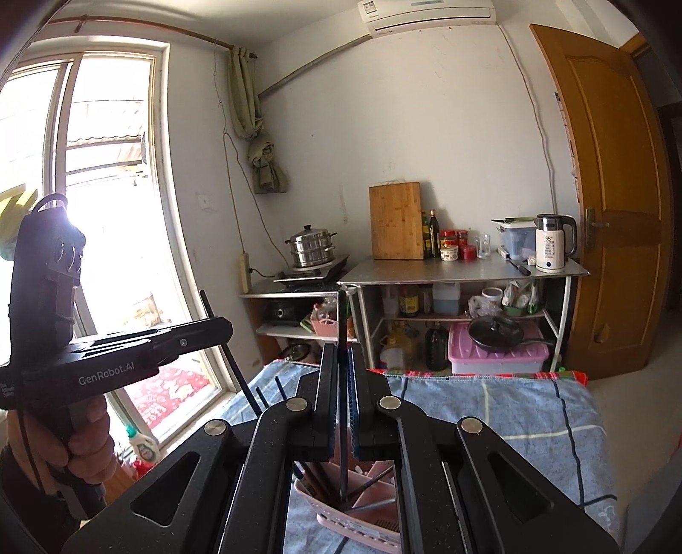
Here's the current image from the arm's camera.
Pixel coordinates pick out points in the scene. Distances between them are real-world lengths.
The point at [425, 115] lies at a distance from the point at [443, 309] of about 112 centimetres.
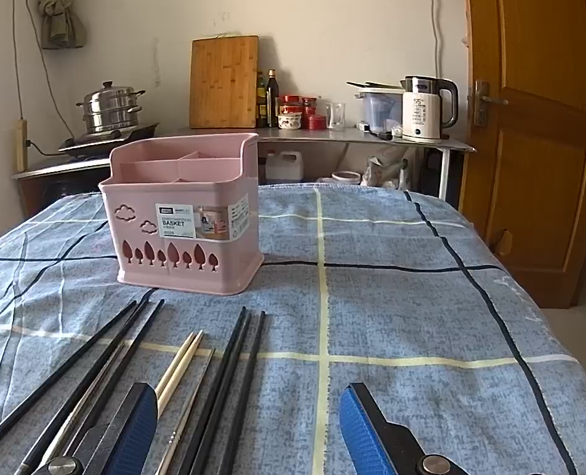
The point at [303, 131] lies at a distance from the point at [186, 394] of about 136 centimetres.
